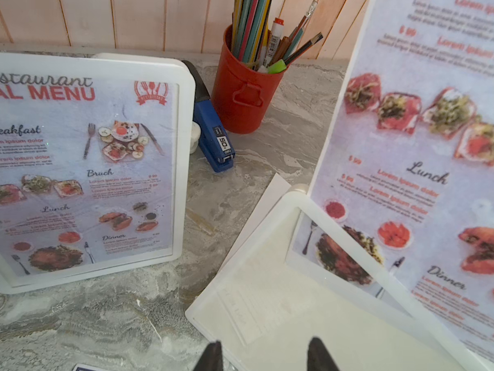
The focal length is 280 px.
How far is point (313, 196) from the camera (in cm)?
16.4
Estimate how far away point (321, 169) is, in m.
0.160
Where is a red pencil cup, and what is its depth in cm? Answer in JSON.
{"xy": [243, 92], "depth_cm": 36.8}
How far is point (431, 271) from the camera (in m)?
0.143
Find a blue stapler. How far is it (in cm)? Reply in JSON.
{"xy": [218, 150], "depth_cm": 37.0}
